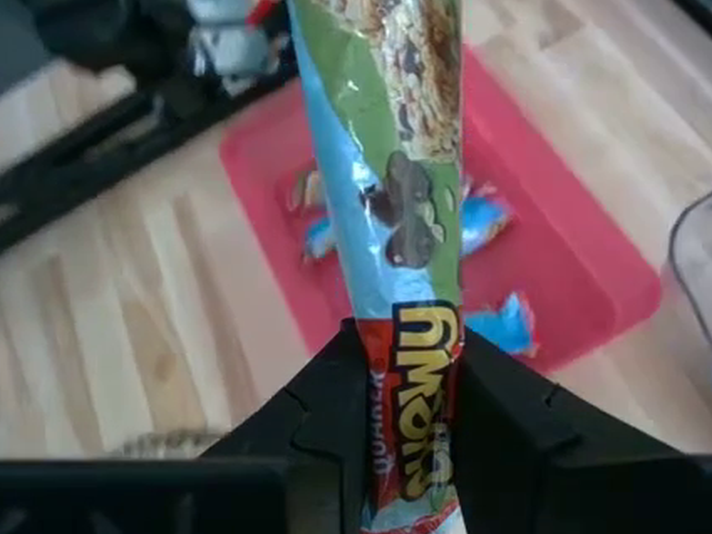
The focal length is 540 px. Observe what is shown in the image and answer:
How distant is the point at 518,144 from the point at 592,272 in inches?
4.16

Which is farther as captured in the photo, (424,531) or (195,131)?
(195,131)

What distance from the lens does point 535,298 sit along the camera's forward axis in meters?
0.356

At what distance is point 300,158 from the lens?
0.427 meters

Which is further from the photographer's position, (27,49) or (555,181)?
(27,49)

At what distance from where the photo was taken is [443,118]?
0.274 feet

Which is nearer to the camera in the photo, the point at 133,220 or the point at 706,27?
the point at 706,27

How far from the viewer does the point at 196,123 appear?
1.544ft

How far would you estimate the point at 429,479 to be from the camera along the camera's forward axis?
91mm

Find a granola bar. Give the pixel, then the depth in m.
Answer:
[391,156], 0.082 m

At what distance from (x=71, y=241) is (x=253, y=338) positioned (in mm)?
210

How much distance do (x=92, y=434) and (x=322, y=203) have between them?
0.819 feet

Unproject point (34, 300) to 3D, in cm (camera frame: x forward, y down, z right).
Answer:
(47.7, 2.9, -28.1)

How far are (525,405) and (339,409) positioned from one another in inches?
0.95

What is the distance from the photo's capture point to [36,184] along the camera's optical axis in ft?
1.511

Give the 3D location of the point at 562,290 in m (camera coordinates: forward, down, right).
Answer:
(0.353, 0.015, 0.134)

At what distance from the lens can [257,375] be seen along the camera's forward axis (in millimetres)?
396

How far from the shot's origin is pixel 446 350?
8.5 centimetres
